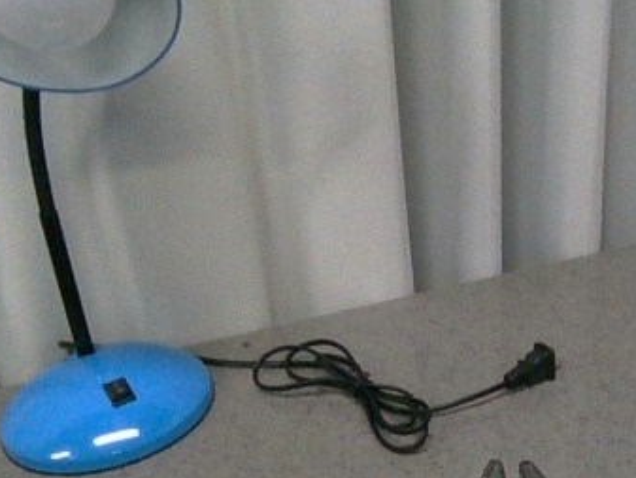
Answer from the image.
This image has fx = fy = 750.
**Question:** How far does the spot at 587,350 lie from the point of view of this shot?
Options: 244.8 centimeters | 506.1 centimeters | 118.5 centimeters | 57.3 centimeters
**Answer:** 57.3 centimeters

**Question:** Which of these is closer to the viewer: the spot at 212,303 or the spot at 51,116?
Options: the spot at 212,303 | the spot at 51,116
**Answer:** the spot at 51,116

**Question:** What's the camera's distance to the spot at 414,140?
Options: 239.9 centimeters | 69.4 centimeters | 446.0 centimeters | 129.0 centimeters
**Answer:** 69.4 centimeters

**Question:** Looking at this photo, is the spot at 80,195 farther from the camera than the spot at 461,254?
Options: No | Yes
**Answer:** No

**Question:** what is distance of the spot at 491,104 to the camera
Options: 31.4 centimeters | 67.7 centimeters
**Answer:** 67.7 centimeters

